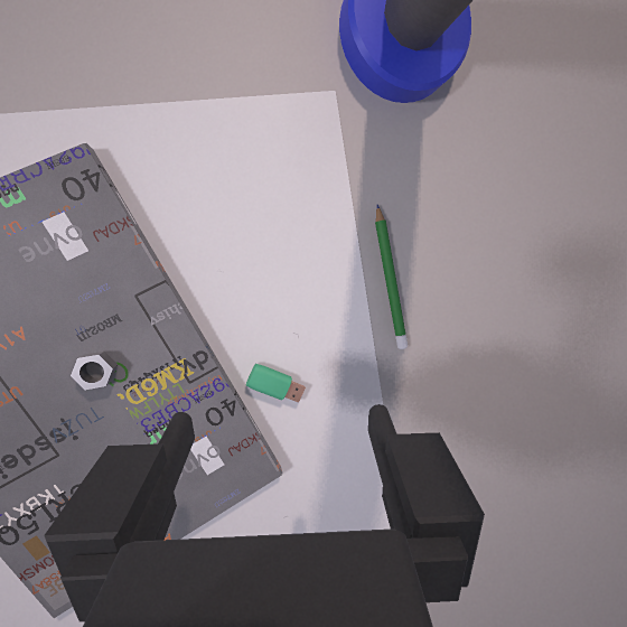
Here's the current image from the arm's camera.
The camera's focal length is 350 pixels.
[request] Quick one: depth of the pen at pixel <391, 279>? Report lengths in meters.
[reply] 0.256
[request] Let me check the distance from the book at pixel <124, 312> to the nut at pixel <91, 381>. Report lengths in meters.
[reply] 0.044
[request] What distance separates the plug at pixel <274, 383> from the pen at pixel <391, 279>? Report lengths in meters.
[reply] 0.113
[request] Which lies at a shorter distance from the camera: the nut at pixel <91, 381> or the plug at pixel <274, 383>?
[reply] nut
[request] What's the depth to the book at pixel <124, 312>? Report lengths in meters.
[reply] 0.212
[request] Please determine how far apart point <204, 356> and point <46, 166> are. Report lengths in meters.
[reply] 0.139
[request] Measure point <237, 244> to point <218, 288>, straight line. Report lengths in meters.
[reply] 0.032
